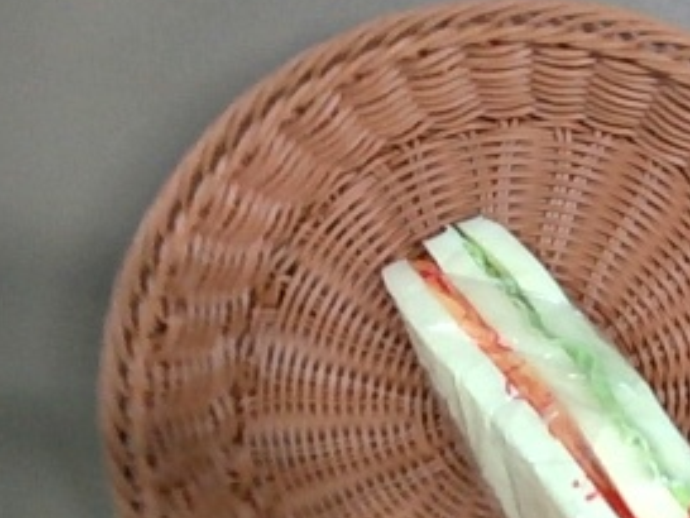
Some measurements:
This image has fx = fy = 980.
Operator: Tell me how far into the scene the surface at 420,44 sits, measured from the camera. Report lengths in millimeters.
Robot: 327
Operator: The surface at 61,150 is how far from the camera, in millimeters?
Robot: 403
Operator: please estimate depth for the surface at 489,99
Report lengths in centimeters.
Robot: 36.3
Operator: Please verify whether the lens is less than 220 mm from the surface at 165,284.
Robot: no
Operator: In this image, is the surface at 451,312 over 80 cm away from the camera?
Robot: no
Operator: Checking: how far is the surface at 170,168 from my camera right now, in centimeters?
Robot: 39.9
